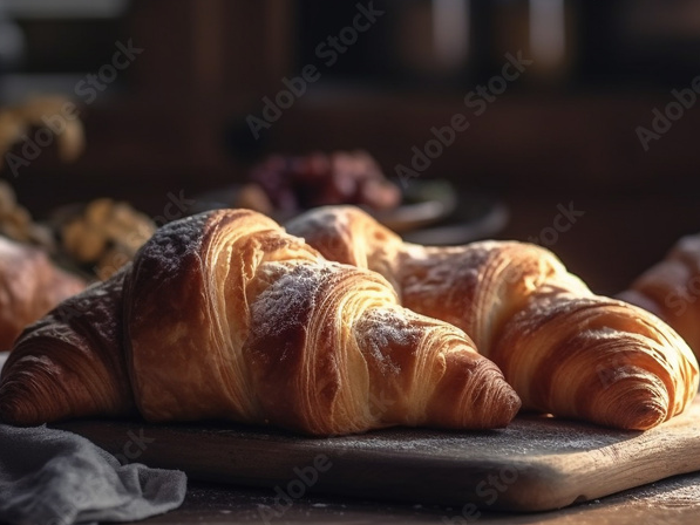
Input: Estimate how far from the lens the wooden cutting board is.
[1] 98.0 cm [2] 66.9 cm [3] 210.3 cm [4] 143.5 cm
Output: 2
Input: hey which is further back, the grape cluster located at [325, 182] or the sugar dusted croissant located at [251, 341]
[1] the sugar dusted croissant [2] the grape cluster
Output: 2
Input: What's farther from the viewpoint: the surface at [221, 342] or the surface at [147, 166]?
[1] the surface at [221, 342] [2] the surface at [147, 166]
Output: 2
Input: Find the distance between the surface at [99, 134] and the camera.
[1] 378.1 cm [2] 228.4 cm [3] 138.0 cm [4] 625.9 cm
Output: 3
